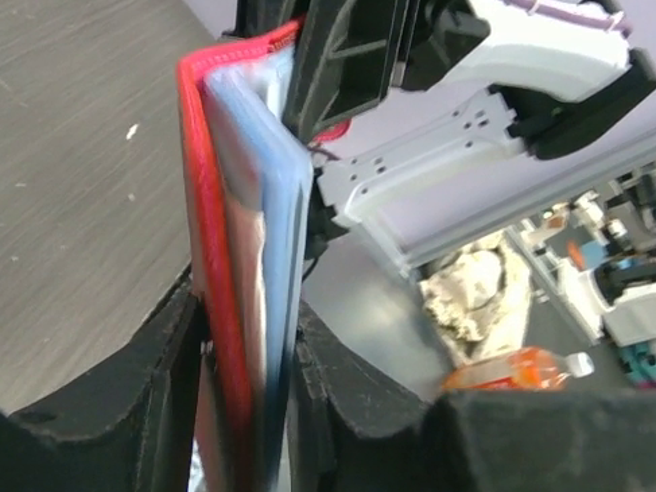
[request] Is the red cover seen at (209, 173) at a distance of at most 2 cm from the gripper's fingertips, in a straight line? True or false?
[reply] False
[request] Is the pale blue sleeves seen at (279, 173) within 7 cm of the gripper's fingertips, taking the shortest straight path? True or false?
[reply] True
